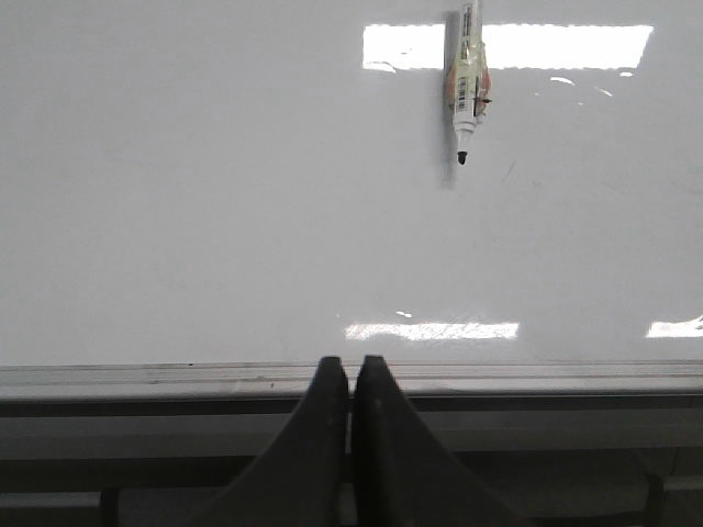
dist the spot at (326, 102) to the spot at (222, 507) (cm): 32
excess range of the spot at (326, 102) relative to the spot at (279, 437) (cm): 28
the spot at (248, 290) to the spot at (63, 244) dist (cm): 11
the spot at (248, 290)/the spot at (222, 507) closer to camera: spot at (222, 507)
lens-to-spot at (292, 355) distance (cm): 32
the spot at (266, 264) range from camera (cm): 33
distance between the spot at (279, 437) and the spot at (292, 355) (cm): 25
